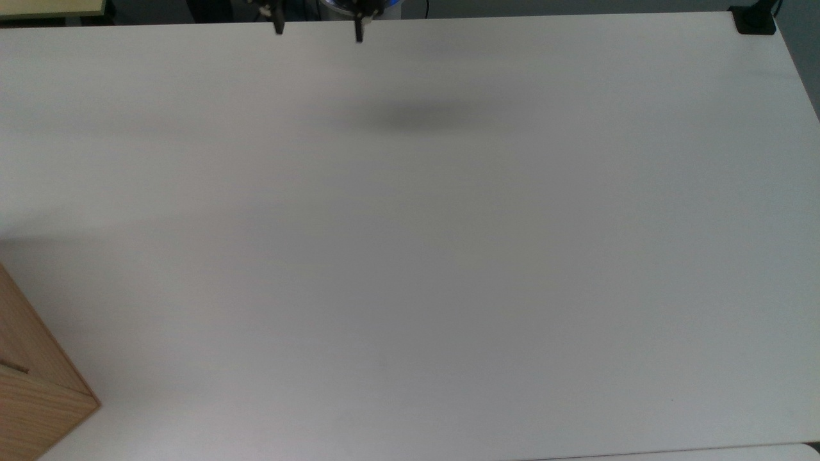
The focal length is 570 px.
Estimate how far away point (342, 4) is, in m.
0.60
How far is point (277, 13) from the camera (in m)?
0.64
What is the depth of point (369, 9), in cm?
60.5
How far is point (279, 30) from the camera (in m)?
0.65
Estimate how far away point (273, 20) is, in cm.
63.6
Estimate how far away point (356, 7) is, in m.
0.60
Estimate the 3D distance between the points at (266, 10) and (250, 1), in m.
0.02
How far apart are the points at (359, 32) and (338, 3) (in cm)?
4.7
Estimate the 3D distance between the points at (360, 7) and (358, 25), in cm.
2.3
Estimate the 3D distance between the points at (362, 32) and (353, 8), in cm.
3.8
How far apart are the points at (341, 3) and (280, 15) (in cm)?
9.2
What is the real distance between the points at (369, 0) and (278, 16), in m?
0.12
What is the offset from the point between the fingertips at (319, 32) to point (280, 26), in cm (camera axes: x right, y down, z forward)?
-4.3, -0.4, -0.7
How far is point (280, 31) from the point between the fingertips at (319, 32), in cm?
4.4
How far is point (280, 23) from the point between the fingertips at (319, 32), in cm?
4.4
